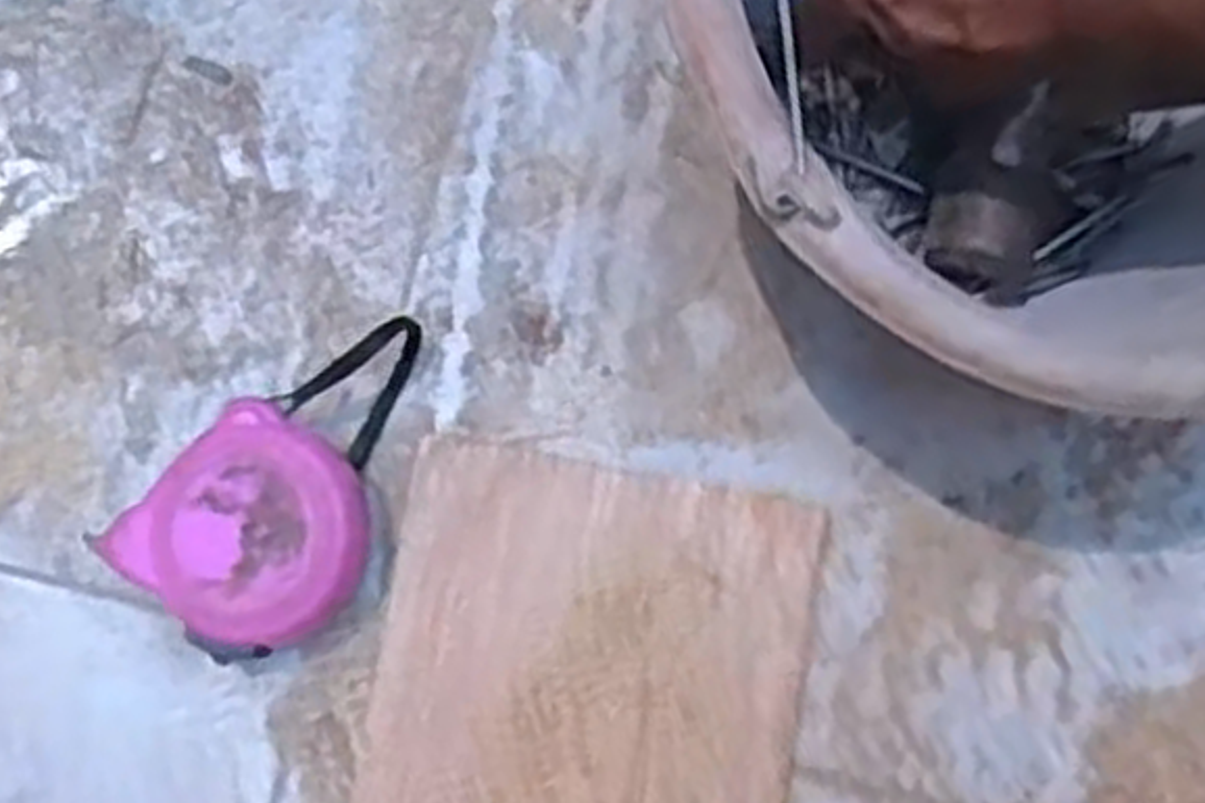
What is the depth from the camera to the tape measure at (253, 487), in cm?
58.1
